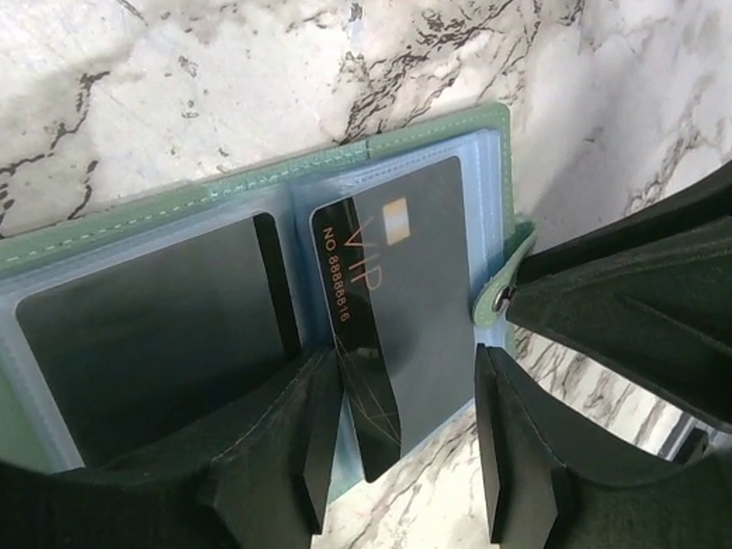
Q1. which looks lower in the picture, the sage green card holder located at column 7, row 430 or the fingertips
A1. The sage green card holder located at column 7, row 430

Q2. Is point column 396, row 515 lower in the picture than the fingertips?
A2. Yes

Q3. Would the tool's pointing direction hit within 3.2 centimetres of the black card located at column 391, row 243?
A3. Yes

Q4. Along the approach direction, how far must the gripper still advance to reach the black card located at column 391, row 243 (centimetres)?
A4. Roughly 2 centimetres

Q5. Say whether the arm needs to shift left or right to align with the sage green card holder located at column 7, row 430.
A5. Left

